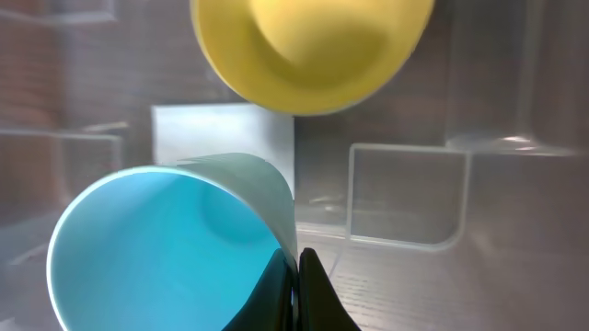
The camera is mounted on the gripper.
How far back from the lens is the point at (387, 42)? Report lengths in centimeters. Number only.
16.0
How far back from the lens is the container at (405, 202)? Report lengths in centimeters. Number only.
20.6
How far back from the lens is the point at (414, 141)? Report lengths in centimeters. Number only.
19.9
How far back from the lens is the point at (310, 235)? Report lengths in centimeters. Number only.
22.8
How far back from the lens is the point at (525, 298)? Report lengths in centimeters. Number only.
19.4
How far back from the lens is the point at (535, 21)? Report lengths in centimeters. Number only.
17.5
